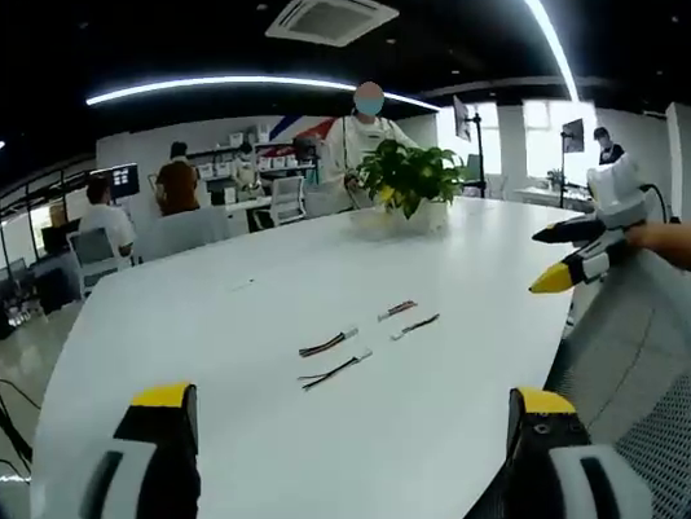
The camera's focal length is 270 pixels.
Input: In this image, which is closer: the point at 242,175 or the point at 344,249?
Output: The point at 344,249
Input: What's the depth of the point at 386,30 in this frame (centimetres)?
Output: Around 242 cm
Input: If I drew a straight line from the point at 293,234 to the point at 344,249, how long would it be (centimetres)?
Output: Around 35 cm
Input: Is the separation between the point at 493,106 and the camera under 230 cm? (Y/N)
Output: N
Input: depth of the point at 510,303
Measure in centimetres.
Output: Around 40 cm
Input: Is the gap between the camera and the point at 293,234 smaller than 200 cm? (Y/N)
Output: Y
